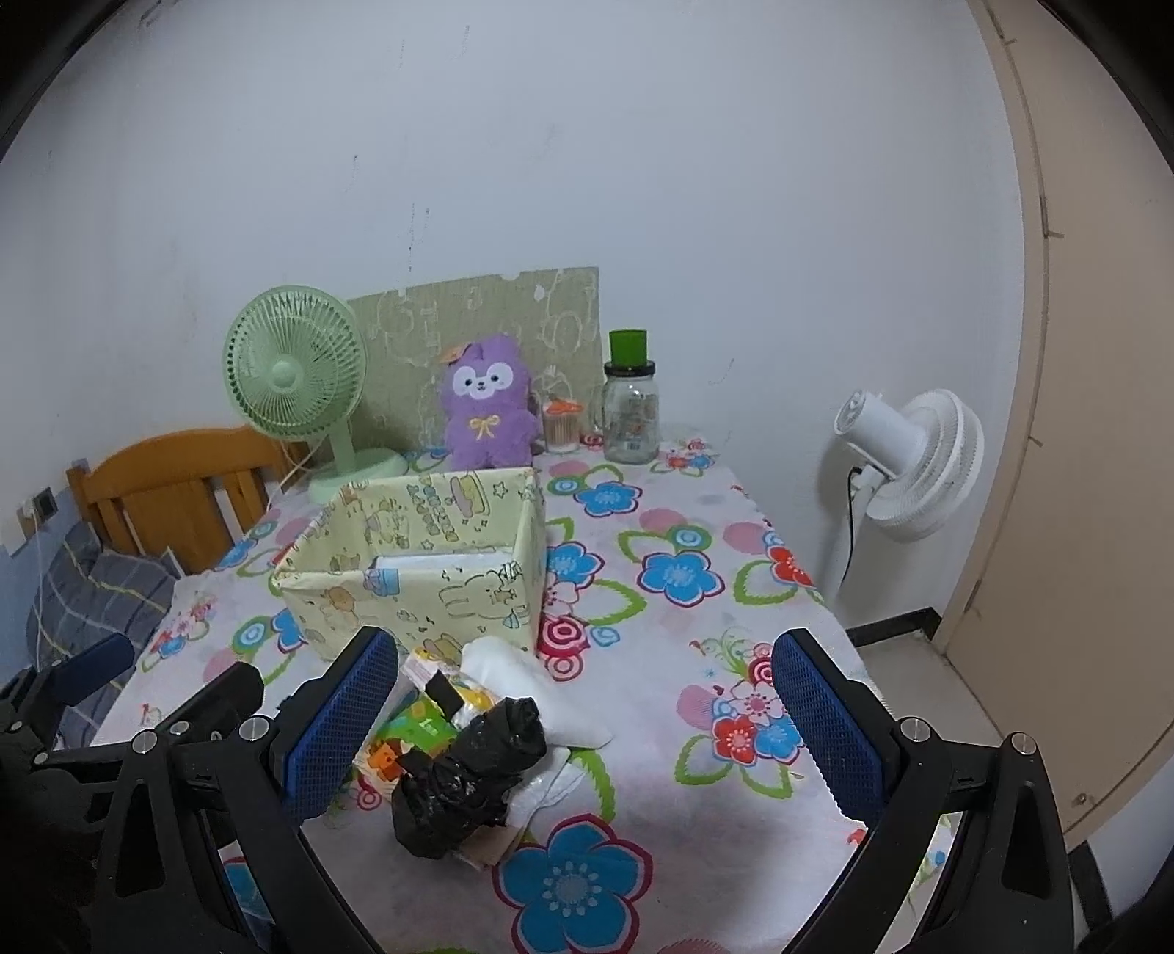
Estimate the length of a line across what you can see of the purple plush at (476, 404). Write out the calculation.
Real size ≈ 13.3 cm
Edge pixels: (442, 408), (529, 398)
Apparent size = √((529 − 442)² + (408 − 398)²) = 88 px
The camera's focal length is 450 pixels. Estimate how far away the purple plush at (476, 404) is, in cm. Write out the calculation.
Distance from the camera = focal length × real size ÷ apparent size = 450 × 13.3 ÷ 88 = 68.0 cm
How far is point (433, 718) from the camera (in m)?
0.260
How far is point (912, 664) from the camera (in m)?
1.059
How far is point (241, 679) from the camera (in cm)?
11.4
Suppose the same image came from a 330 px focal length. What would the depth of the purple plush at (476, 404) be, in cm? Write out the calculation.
Distance from the camera = focal length × real size ÷ apparent size = 330 × 13.3 ÷ 88 = 49.9 cm
